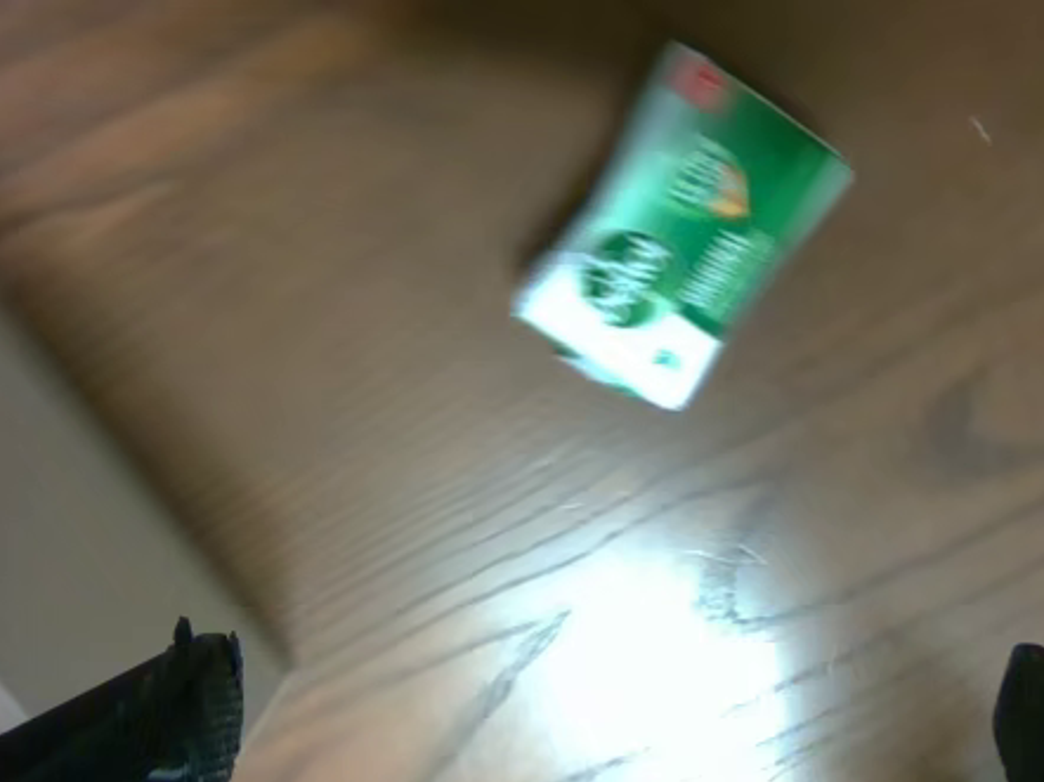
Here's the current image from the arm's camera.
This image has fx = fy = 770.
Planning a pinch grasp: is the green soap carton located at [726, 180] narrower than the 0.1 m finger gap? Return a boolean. True
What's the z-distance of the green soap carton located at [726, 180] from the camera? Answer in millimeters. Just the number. 205
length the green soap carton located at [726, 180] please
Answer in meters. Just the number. 0.087
